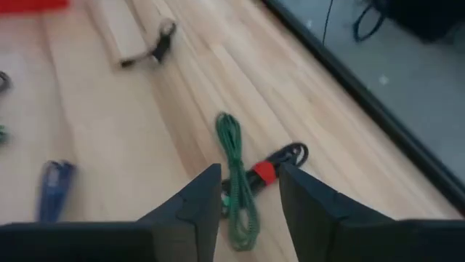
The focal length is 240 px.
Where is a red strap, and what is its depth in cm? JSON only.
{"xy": [264, 168], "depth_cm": 26.3}
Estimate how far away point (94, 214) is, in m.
0.243
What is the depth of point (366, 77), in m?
1.629
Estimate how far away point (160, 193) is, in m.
0.261
